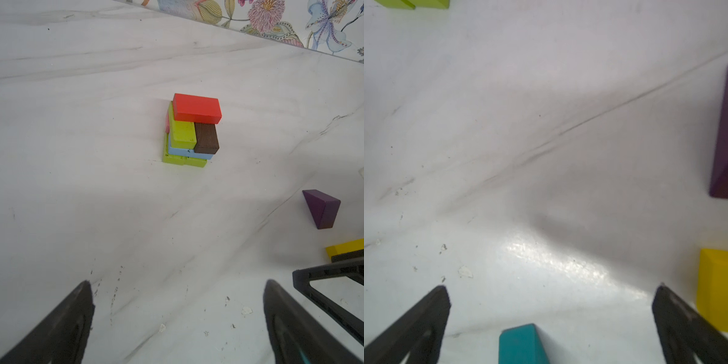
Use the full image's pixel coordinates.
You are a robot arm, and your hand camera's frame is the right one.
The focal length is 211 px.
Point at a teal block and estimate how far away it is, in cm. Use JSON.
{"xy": [522, 351], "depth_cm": 13.3}
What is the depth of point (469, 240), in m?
0.152
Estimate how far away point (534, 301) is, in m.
0.139
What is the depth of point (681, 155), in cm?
10.3
